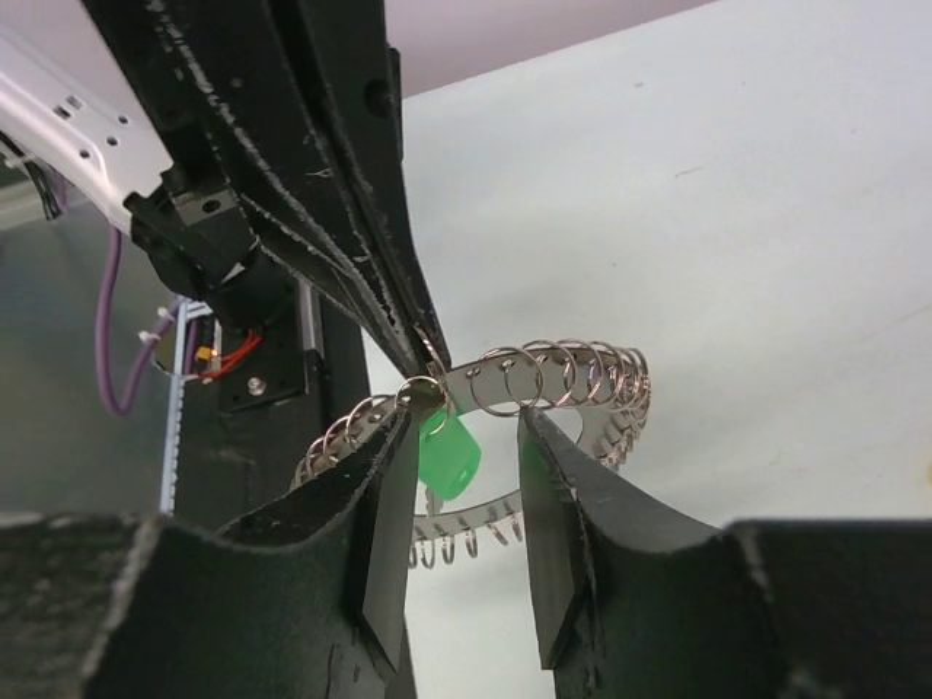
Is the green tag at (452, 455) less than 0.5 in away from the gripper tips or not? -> no
